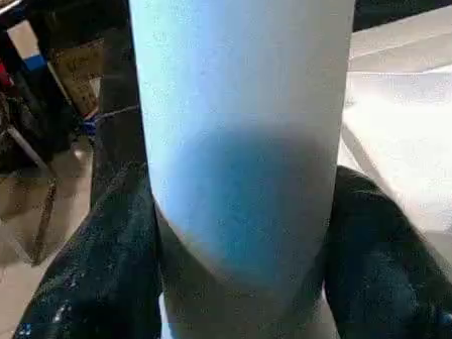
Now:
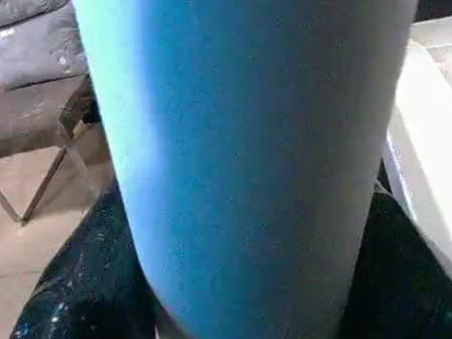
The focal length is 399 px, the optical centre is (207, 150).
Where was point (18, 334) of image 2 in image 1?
on the gripper
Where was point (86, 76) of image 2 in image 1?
out of view
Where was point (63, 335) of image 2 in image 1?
on the gripper
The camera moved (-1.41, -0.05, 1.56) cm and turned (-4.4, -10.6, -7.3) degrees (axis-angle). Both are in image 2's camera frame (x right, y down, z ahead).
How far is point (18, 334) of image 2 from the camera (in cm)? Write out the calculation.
In image 1: it moves with the camera, so can't triangulate
Depth by eye ≈ 5.7 cm
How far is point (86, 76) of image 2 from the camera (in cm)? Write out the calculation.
In image 1: out of view, so can't triangulate
Depth by eye ≈ 143.0 cm
